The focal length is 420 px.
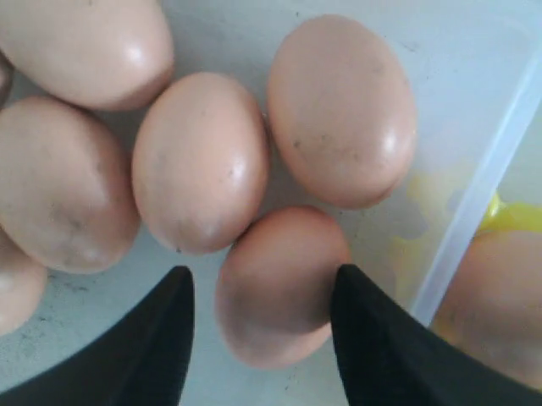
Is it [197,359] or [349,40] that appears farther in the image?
[197,359]

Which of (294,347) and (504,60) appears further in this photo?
(504,60)

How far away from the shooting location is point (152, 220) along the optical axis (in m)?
0.11

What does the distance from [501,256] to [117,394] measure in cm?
11.1

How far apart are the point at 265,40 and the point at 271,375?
132 millimetres

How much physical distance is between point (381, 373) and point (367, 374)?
0.036 feet

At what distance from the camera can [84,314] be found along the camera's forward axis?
174 mm

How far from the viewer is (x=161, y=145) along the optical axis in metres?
0.11

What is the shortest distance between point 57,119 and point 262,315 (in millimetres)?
76

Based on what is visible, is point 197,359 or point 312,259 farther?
point 197,359

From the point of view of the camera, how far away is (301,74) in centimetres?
10.8

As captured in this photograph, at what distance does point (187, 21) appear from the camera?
0.15 meters

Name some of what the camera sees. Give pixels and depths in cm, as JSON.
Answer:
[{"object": "box wall", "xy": [474, 212], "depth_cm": 15.3}]

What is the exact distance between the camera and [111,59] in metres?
0.11

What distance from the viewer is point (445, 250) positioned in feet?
0.51

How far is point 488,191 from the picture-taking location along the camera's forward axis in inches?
6.01

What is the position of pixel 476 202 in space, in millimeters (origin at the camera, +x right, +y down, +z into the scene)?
(75, 6, 153)

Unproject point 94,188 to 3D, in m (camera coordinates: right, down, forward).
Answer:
(-0.047, 0.001, 0.114)
